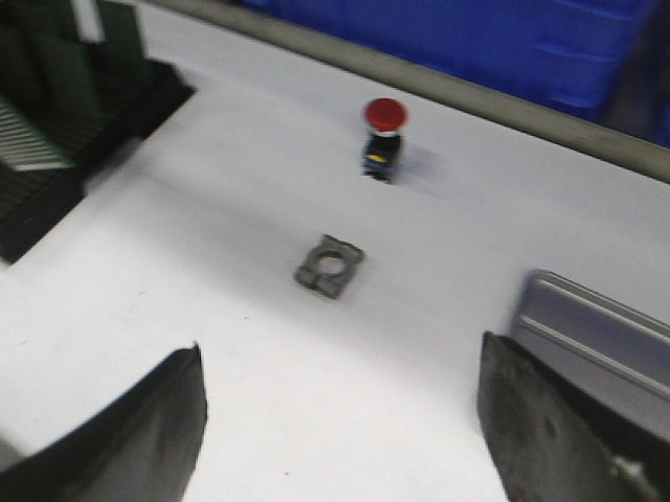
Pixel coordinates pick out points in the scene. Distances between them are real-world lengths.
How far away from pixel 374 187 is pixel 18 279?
32.4 centimetres

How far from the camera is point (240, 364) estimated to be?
401mm

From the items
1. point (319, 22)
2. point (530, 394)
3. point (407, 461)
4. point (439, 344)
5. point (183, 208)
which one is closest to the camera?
point (530, 394)

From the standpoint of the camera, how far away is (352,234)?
1.536 ft

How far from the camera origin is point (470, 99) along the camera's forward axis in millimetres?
544

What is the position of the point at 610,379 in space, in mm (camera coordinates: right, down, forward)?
(211, 106, 393)

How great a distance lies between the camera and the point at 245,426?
0.376 m

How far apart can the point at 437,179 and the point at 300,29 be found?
241mm

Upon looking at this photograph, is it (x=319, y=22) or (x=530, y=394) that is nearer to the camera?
(x=530, y=394)

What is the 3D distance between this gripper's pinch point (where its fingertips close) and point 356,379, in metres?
0.289

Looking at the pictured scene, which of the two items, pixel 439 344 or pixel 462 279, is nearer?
pixel 439 344

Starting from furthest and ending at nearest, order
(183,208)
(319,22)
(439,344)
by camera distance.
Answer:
(319,22) > (183,208) > (439,344)

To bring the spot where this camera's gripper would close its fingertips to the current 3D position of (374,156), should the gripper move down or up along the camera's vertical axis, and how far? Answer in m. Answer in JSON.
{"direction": "up", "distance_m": 0.108}

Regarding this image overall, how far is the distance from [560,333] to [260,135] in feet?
1.113

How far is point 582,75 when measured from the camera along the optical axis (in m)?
0.466

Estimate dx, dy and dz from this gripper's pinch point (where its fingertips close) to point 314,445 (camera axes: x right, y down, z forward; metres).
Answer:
(-0.015, 0.115, 0.253)

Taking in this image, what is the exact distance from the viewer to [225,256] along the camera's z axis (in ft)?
1.495

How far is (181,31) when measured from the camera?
63.6 centimetres

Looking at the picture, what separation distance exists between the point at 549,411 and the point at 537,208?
17.09 inches

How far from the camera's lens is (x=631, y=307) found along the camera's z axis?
42.2 cm

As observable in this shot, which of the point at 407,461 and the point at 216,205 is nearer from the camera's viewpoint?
the point at 407,461

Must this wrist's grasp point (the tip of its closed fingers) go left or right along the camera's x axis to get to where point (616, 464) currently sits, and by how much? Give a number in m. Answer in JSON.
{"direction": "right", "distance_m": 0.034}

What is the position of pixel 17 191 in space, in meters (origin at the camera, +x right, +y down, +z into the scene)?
(-0.274, -0.041, 0.453)

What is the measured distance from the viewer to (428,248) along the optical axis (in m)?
0.460

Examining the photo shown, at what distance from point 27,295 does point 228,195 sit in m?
0.189

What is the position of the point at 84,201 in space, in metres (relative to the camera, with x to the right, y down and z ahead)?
(-0.234, -0.036, 0.491)

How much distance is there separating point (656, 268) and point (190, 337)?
39.9cm
